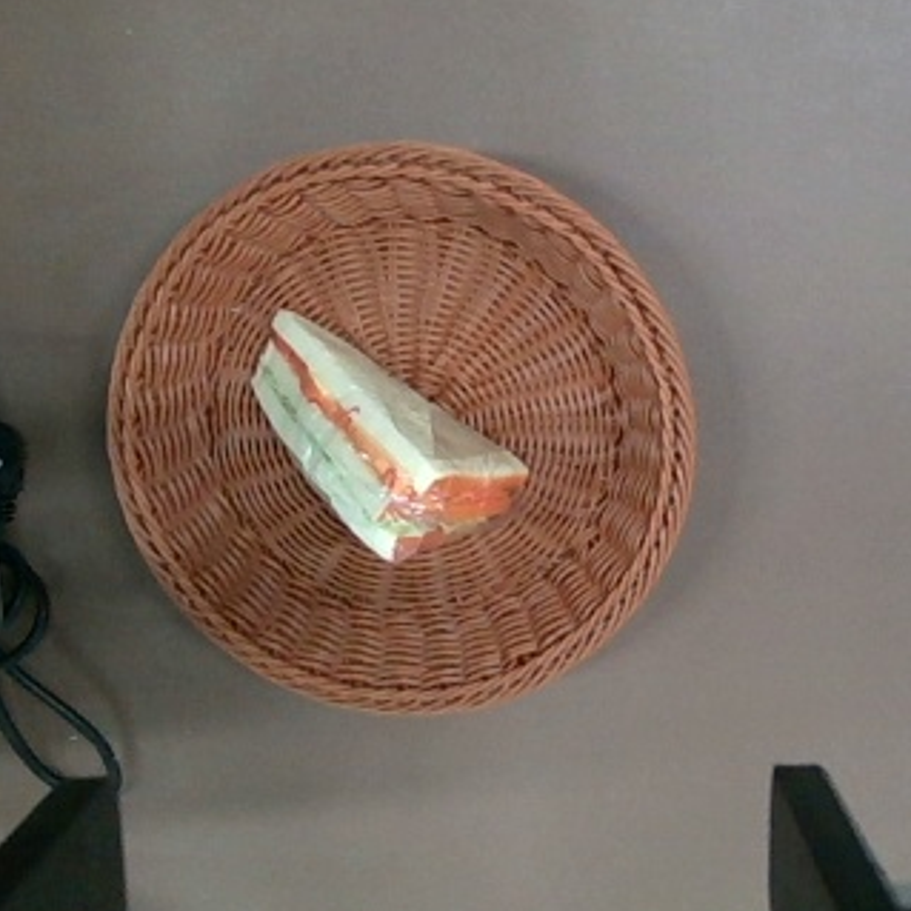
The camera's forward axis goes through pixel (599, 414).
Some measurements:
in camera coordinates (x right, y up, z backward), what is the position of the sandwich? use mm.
[-98, -12, -498]

